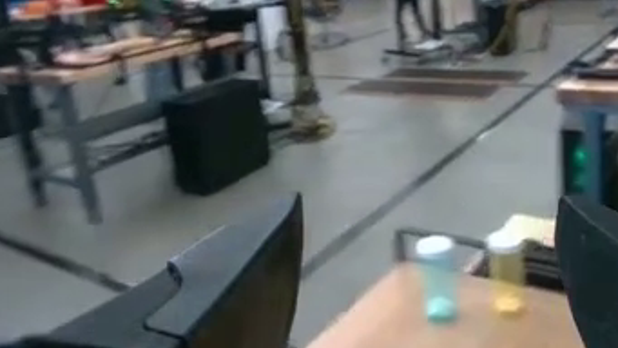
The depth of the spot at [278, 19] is 16.6 ft.
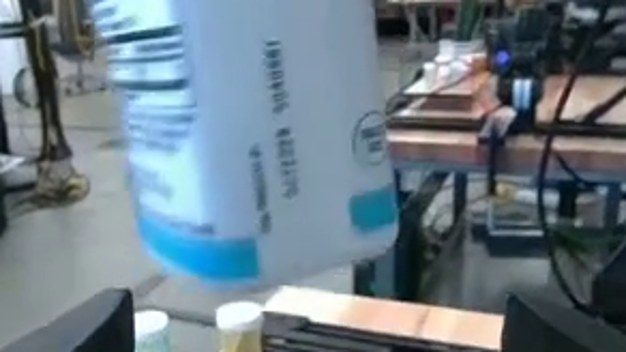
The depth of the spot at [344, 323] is 2.6 ft.
